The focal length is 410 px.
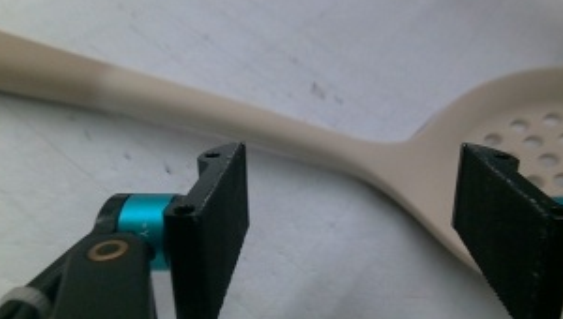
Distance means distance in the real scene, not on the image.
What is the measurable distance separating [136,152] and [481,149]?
109mm

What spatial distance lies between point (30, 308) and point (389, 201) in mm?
116

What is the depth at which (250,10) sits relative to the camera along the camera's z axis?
7.99 inches

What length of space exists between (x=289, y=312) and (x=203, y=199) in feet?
0.202

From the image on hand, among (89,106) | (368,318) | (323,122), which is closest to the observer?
(368,318)

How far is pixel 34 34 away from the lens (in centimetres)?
16.5

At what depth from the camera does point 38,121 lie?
0.467 ft

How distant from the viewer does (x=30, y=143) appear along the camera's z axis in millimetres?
137

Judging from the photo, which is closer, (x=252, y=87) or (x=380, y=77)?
(x=252, y=87)

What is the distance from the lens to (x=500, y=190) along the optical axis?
0.078 meters

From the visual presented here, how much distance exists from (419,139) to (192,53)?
0.103m

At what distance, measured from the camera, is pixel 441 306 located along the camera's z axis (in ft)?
0.426

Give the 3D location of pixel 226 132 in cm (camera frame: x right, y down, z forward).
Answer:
(-2.0, -1.0, 14.9)

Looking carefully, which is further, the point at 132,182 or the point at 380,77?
the point at 380,77

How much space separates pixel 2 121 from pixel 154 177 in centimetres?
5.3

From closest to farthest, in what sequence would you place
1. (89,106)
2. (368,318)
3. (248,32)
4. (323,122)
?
1. (368,318)
2. (89,106)
3. (323,122)
4. (248,32)

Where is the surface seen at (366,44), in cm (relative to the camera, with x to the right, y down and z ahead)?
(4.4, -6.0, 20.6)

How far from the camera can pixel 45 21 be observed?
170 mm

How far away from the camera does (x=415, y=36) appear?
0.221m

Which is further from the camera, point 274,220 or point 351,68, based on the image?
point 351,68

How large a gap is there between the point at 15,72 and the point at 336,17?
14.8 centimetres

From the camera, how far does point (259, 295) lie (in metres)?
0.121

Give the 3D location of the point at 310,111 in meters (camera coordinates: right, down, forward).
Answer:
(0.013, -0.020, 0.170)
